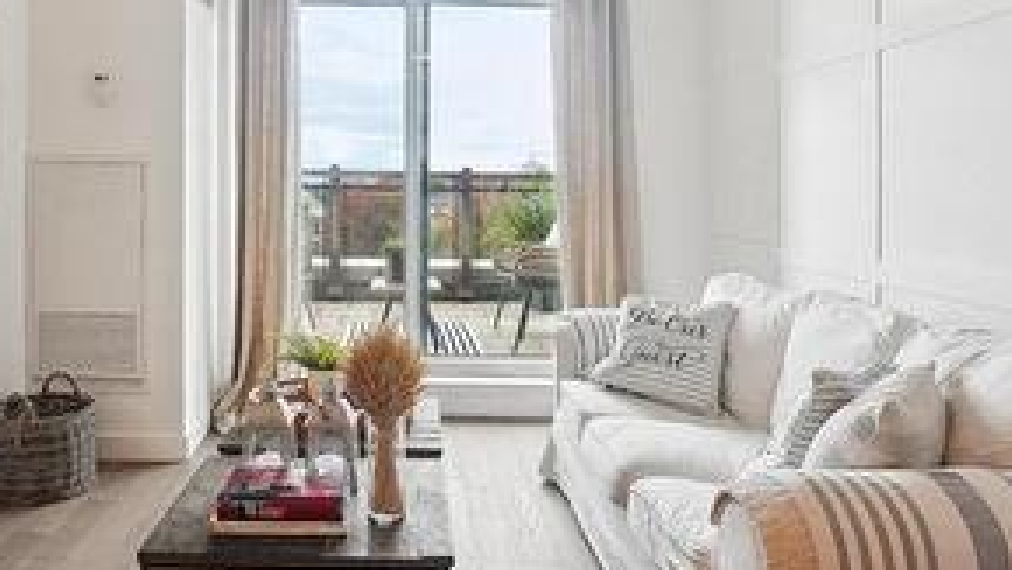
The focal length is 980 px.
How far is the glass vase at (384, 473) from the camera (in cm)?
216.0
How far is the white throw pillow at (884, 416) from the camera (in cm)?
194.8
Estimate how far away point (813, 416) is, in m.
2.256
